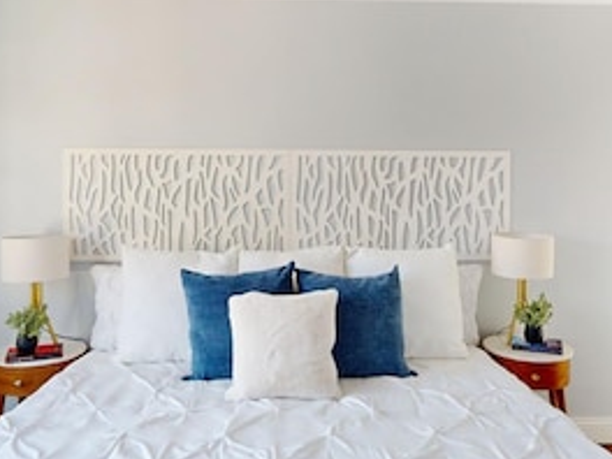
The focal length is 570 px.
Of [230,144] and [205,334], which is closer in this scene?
[205,334]

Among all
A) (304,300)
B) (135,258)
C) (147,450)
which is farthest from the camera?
(135,258)

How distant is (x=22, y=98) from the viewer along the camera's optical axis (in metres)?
2.96

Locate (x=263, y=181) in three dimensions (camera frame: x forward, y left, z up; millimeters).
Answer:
(2989, 222, 259)

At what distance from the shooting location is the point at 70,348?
2803 mm

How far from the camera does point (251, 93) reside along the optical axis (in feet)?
9.76

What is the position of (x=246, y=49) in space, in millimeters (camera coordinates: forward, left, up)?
(2946, 308, 951)

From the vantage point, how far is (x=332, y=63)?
2.96 meters

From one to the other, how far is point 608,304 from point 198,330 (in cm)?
222

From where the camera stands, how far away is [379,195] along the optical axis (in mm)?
3002

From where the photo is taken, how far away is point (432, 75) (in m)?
2.98

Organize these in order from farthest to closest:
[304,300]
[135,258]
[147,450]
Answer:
[135,258] > [304,300] > [147,450]

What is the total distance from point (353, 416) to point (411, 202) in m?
1.38

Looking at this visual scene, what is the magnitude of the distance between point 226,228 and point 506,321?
5.23ft

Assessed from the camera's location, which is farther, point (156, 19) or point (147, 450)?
point (156, 19)

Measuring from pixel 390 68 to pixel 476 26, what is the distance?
1.67ft

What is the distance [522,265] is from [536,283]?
0.43 m

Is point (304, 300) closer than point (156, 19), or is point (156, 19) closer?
point (304, 300)

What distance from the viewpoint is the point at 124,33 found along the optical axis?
292 cm

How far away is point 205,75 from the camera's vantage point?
9.70 feet

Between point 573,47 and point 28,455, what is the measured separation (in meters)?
3.03

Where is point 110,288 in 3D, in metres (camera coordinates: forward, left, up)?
(2.82, 0.95, -0.28)

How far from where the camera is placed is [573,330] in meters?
3.11
